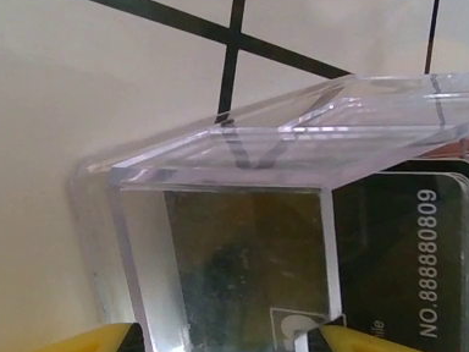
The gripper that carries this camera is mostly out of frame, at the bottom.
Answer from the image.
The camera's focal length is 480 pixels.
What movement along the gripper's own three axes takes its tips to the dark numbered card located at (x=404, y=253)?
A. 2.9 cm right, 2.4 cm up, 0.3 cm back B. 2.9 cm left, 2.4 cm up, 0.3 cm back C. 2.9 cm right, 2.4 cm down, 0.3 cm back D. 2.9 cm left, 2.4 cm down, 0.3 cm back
A

